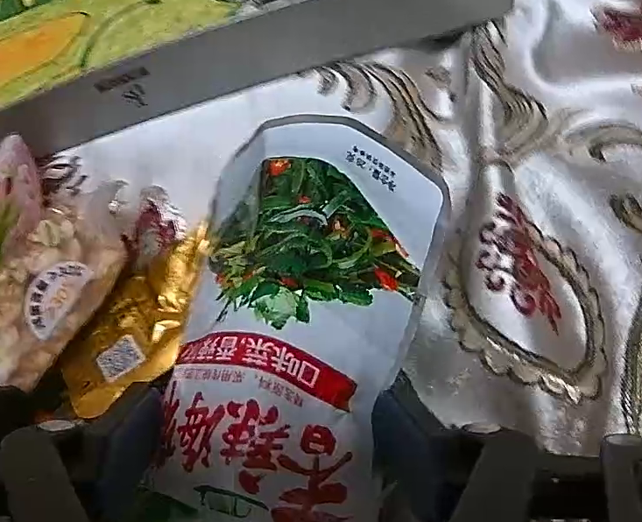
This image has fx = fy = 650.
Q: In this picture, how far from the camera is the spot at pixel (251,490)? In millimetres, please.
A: Estimated at 119 mm.
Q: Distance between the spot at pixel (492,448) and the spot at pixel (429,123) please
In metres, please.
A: My estimate is 0.170 m.
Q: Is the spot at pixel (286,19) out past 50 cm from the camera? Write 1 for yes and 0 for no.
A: 0
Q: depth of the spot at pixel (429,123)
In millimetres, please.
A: Close to 241 mm.
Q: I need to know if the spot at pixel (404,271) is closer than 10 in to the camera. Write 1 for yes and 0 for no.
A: 1
